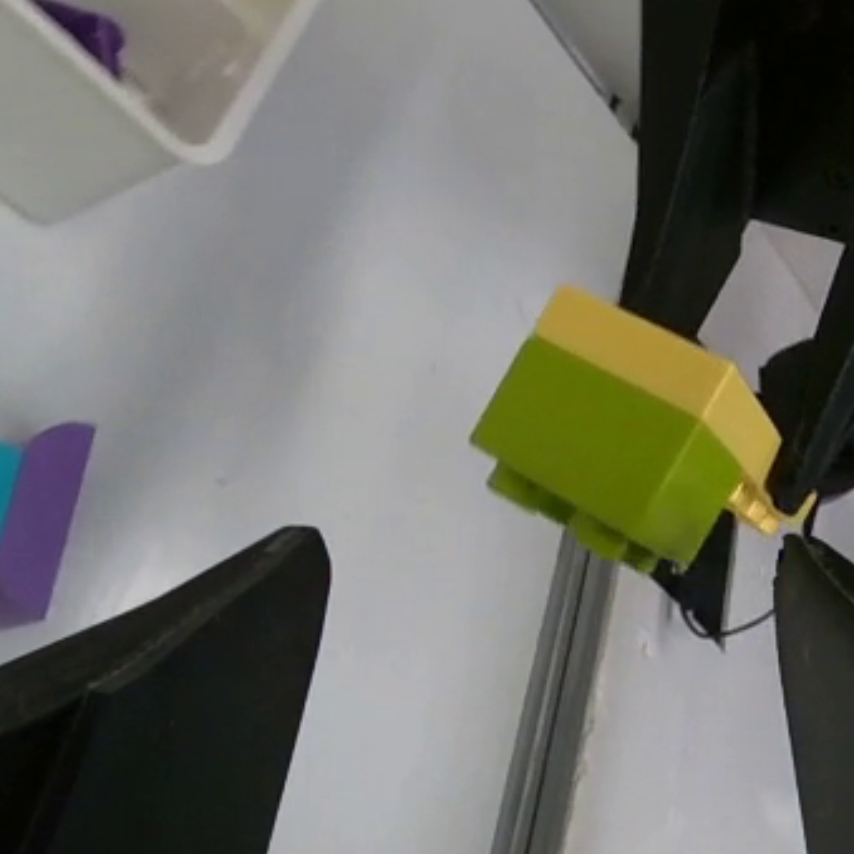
For the fingers to line up with the lime green lego at pixel 595,452, the hand should shift 0.3 inches to the right.
